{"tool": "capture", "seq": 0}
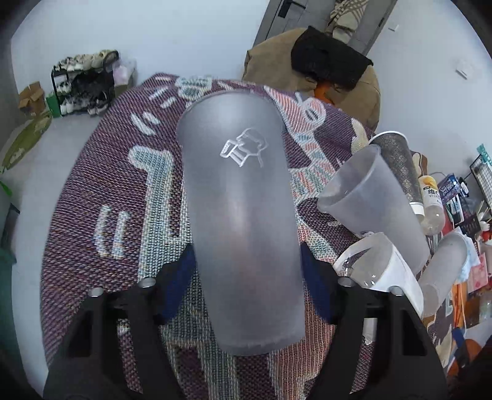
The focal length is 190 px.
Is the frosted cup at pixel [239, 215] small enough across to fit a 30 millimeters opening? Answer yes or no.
No

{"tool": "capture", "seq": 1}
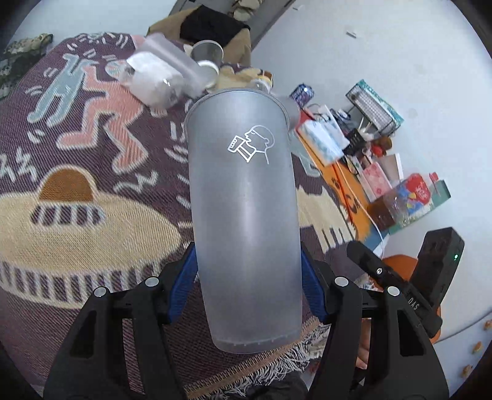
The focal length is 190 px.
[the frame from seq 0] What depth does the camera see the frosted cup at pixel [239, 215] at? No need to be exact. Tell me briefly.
Around 97 millimeters.

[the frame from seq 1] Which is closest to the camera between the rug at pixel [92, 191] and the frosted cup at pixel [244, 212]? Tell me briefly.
Closer: the frosted cup

